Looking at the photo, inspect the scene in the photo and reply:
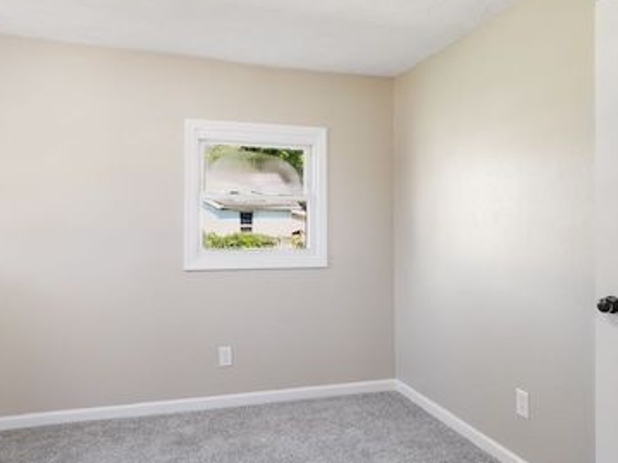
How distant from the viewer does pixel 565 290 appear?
2.16m

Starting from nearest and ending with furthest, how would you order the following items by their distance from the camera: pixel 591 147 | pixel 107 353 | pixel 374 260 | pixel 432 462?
pixel 591 147
pixel 432 462
pixel 107 353
pixel 374 260

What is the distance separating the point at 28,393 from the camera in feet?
9.59

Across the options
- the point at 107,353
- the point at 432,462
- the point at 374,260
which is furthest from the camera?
the point at 374,260

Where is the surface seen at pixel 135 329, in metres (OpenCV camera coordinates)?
(-1.14, 0.65, 3.12)

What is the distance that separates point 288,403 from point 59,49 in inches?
109

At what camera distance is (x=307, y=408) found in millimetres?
3251

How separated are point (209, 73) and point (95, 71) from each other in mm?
719

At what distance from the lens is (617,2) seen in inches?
73.5

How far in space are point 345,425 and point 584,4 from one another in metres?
2.56

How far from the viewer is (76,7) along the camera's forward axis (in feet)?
8.28

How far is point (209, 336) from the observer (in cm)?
328

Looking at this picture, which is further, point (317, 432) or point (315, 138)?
point (315, 138)

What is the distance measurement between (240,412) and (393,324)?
1319 millimetres

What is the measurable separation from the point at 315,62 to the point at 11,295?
2.48 m

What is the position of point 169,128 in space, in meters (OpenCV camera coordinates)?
(-0.94, -0.69, 3.20)

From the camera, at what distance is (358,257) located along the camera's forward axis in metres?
3.63

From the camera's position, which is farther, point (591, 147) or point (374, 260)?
point (374, 260)

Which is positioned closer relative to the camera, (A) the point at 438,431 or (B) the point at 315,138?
(A) the point at 438,431

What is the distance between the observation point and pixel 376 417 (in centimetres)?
311

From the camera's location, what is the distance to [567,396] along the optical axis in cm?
214

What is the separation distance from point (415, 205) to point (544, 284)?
1.26 meters

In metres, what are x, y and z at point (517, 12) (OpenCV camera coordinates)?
(1.06, -1.11, 2.45)
